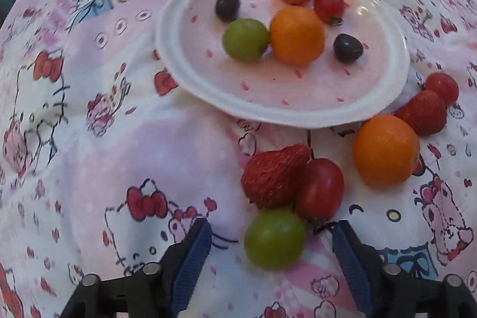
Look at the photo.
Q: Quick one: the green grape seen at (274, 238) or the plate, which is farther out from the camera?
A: the plate
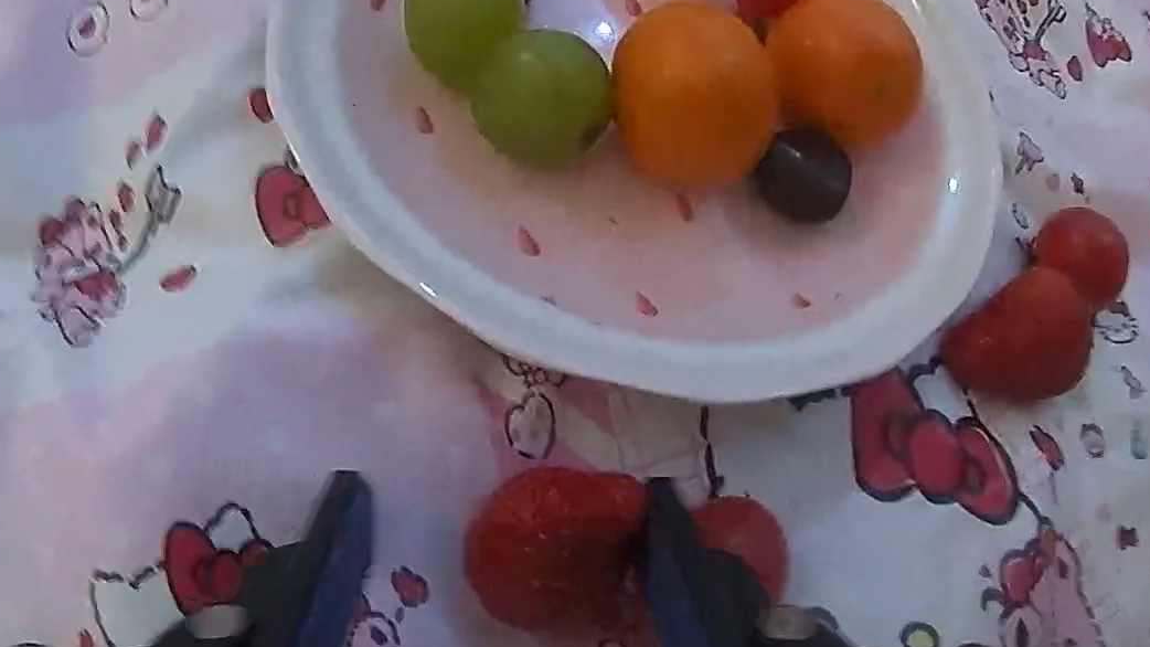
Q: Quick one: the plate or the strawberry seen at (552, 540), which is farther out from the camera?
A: the plate
